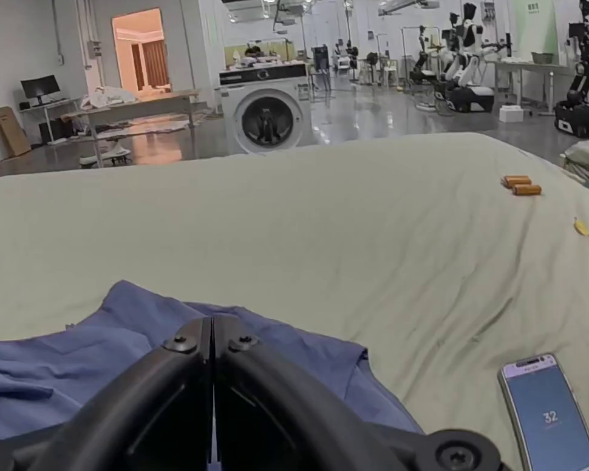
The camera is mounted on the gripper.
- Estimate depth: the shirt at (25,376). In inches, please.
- 12.3 inches
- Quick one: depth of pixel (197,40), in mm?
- 5965 millimeters
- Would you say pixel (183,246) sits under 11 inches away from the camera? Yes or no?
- no
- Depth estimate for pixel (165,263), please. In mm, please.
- 559 millimeters
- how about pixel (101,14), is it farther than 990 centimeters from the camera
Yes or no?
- no
